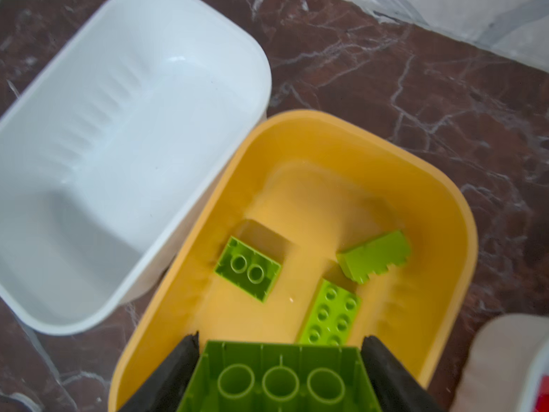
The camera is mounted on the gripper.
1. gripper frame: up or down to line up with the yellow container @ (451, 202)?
up
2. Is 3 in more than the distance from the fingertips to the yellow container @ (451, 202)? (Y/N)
N
